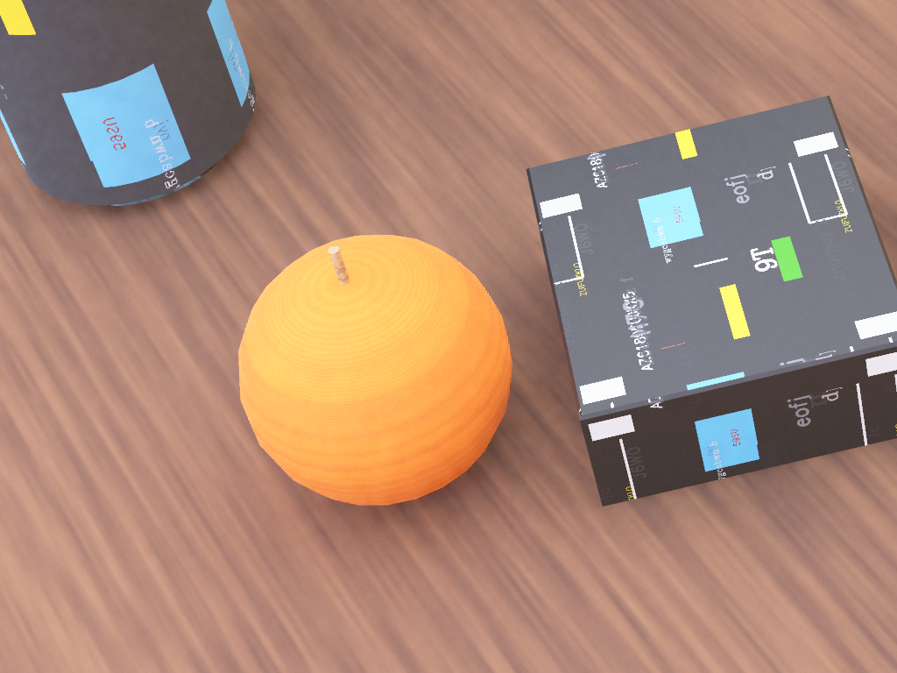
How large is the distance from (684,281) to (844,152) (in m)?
0.054

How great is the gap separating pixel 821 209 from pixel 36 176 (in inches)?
8.96

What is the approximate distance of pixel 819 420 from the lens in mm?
547

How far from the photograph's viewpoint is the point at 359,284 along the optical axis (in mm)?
542

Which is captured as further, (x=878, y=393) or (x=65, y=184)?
(x=65, y=184)

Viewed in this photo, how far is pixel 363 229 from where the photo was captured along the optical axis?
64.4 centimetres

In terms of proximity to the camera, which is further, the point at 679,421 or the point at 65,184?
the point at 65,184

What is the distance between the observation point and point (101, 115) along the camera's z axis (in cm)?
64.0

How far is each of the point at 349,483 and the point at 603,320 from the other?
2.74 inches

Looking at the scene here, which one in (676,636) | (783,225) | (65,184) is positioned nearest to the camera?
(676,636)

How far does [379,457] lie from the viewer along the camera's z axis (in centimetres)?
54.0

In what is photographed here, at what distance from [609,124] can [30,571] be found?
0.642ft

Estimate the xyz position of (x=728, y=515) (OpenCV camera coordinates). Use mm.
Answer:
(64, 41, 550)

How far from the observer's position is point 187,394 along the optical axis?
2.017 ft

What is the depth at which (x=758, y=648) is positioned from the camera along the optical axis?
1.717ft

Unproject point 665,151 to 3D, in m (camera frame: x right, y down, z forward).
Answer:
(0.053, -0.045, 0.592)

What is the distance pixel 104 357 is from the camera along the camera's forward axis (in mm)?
631

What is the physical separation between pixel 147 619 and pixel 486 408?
95 millimetres

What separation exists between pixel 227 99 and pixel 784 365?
0.652 ft

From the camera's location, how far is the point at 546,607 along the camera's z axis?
21.39 inches

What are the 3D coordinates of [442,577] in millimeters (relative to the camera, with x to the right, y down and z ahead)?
(-1, 55, 556)

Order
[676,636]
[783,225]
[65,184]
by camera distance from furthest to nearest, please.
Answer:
[65,184]
[783,225]
[676,636]
